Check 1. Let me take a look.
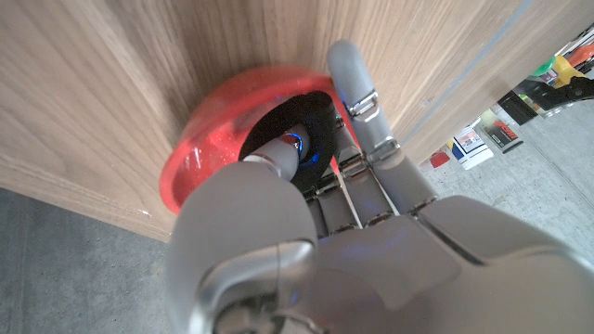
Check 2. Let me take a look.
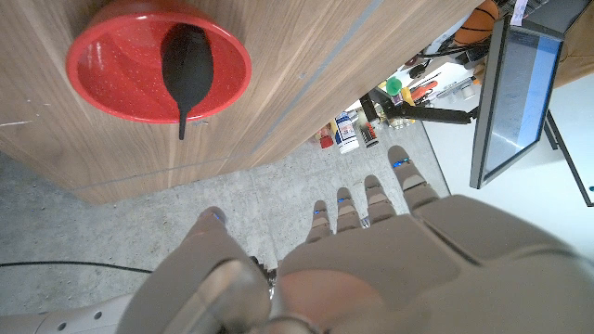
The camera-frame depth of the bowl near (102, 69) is 0.210 metres.
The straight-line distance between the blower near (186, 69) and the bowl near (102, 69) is 0.080 metres.
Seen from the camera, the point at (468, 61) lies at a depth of 1.183 metres.
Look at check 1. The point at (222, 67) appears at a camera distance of 0.131 metres.
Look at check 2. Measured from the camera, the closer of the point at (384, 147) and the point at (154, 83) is the point at (154, 83).
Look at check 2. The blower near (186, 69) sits 0.222 metres from the camera.
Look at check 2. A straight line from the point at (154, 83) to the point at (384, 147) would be 1.653 metres long.
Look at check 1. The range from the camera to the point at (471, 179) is 1.043 metres.
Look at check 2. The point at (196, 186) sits 0.847 metres from the camera.
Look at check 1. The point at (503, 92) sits 0.429 metres from the camera.
